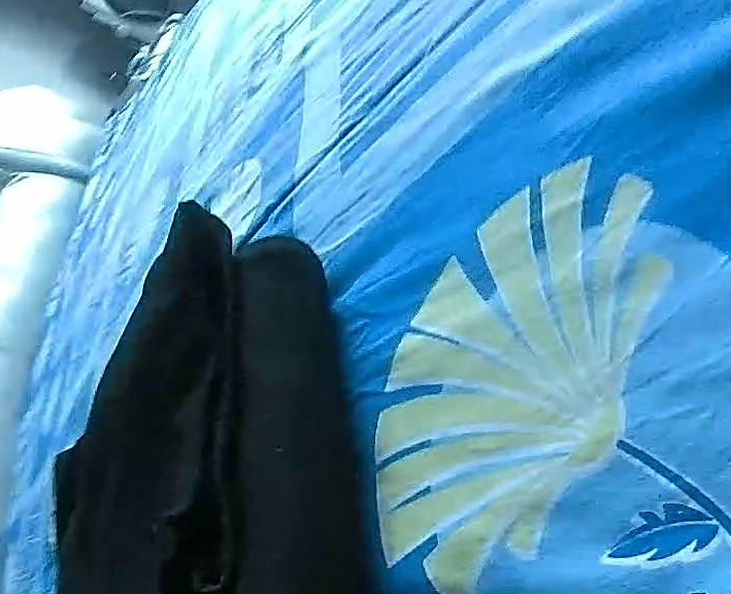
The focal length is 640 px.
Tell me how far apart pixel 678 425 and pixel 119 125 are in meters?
1.869

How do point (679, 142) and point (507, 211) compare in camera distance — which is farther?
point (507, 211)

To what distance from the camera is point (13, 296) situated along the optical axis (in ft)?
4.575

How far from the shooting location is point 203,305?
0.231 meters

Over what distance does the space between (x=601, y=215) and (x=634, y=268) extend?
0.91 inches

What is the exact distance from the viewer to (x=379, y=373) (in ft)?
0.737

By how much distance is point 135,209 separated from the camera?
0.881 metres

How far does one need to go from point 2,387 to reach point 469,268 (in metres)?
1.364

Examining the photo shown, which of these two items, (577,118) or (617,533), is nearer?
(617,533)

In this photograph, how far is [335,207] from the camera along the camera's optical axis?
31.7 centimetres

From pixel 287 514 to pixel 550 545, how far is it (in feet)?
0.238

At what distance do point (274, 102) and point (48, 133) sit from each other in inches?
62.35

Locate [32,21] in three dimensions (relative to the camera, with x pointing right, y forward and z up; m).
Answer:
(-1.580, 2.497, 1.367)

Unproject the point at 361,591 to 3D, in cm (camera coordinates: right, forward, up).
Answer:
(-0.3, 16.3, -8.1)

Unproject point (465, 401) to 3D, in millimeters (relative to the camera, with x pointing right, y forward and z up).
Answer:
(30, 185, -31)

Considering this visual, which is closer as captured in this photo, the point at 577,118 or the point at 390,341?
the point at 577,118

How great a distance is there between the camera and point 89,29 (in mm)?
2632

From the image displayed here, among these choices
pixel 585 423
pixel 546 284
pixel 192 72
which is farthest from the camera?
pixel 192 72

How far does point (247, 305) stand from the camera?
229 mm

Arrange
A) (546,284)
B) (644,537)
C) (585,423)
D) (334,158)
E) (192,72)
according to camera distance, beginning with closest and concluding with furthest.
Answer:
(644,537), (585,423), (546,284), (334,158), (192,72)

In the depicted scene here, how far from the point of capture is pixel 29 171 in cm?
164.8

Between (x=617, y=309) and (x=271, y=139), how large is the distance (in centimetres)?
35.6

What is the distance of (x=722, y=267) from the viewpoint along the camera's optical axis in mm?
133
